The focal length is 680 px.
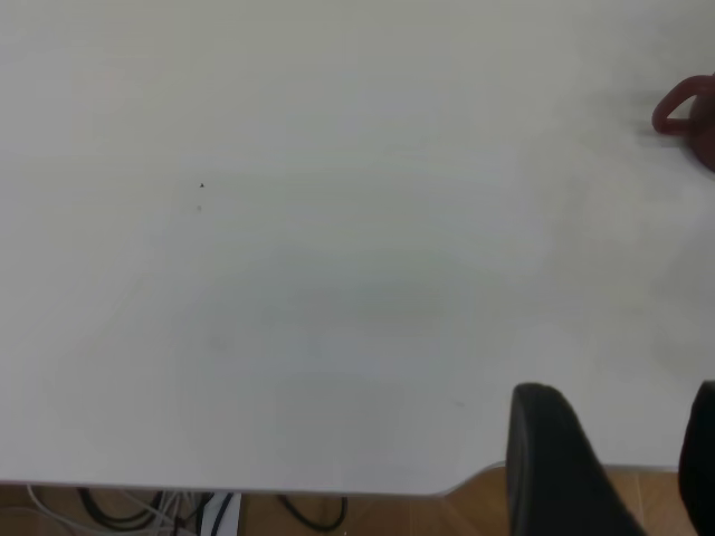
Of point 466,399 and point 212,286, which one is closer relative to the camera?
point 466,399

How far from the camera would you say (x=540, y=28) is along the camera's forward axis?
2.022 feet

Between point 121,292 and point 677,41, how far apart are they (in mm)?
517

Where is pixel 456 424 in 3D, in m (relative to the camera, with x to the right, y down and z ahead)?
(0.061, 0.099, 0.456)

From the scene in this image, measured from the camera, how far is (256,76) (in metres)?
0.583

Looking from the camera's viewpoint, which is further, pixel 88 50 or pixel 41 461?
pixel 88 50

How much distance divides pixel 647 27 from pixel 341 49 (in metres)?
0.276

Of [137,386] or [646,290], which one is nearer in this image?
[137,386]

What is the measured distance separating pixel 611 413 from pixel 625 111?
0.263 meters

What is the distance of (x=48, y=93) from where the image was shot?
56.9cm

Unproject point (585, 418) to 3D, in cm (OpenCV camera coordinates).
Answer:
(14.8, 9.5, 46.1)

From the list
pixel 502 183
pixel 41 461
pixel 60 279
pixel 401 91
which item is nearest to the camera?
pixel 41 461

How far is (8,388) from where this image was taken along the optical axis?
1.510 feet

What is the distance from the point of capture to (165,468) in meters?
0.440

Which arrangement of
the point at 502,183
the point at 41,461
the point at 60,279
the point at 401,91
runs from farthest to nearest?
the point at 401,91 → the point at 502,183 → the point at 60,279 → the point at 41,461

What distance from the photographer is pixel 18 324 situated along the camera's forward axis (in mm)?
480

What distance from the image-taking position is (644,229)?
0.528m

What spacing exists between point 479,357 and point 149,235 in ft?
0.849

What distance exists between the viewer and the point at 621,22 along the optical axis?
0.622 m

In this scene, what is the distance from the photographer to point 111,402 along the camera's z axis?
457 millimetres

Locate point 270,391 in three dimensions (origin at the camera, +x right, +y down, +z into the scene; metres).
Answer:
(-0.064, 0.078, 0.463)

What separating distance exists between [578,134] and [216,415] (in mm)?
362
